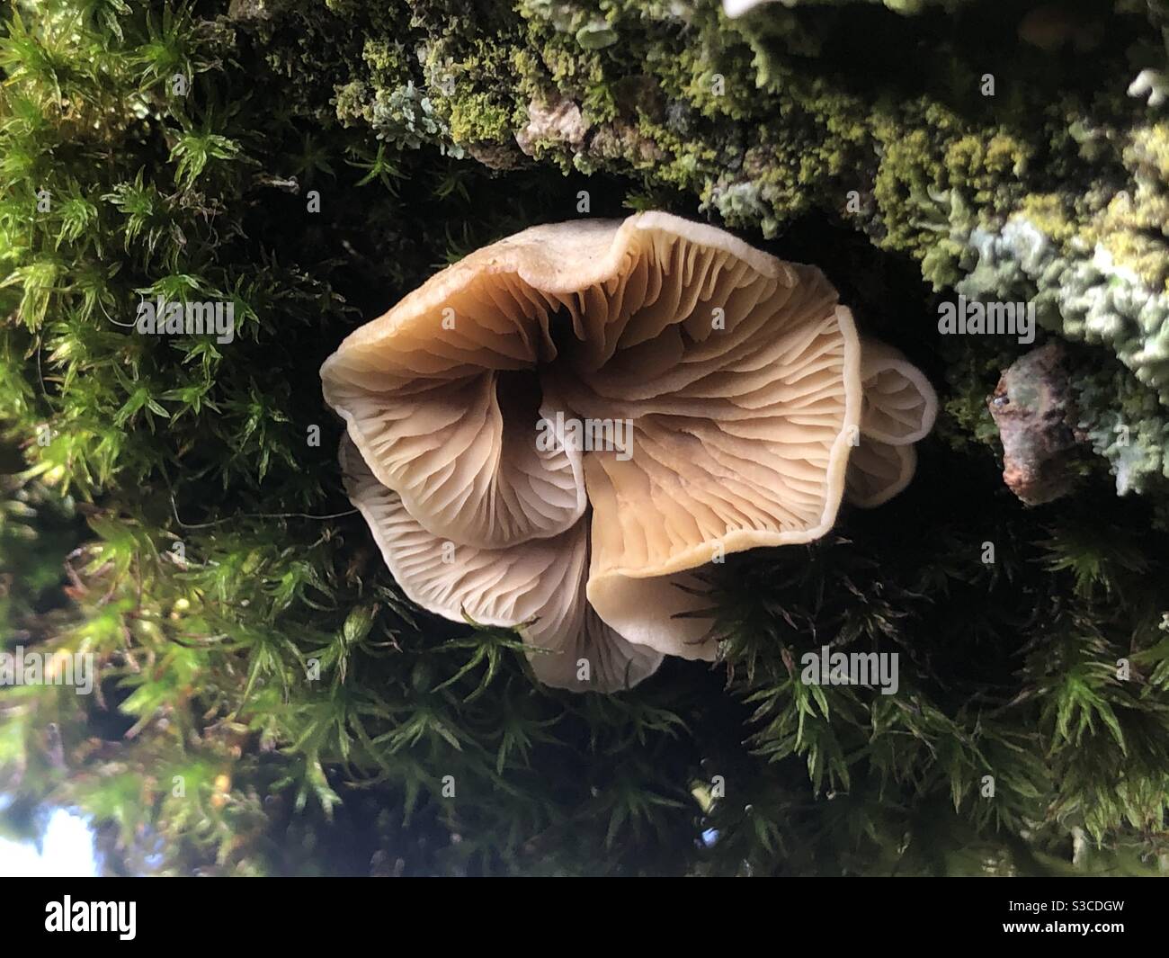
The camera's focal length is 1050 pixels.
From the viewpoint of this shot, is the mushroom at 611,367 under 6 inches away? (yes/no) Yes
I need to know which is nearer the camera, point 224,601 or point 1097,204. Point 1097,204
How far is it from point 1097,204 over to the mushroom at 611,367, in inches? About 1.2 inches
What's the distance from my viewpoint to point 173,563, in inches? About 3.3 inches
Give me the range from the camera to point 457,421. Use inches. About 2.9 inches
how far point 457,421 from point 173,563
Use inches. About 1.1 inches
